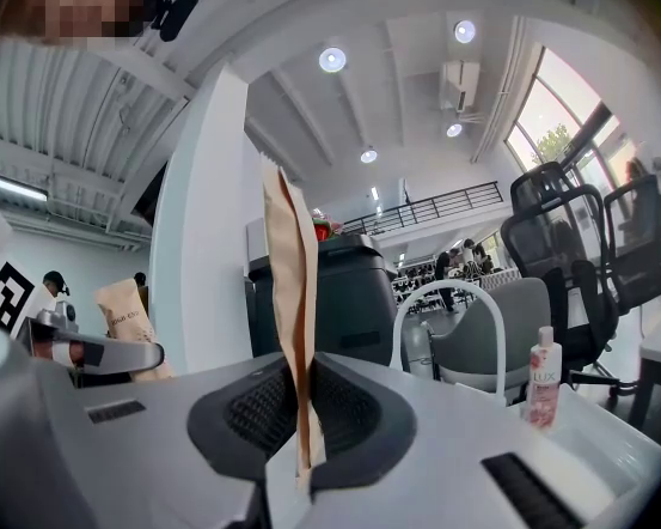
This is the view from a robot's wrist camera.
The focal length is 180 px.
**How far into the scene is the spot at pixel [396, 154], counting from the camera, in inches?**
About 205.9 in from the camera.

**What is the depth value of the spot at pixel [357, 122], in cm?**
Its depth is about 434.3 cm.

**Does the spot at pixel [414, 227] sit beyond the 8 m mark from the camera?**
No.

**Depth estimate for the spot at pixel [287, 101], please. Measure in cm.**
Roughly 355.4 cm.

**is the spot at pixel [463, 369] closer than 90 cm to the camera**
Yes.

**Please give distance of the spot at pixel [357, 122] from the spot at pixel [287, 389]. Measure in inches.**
Approximately 234.4 in.

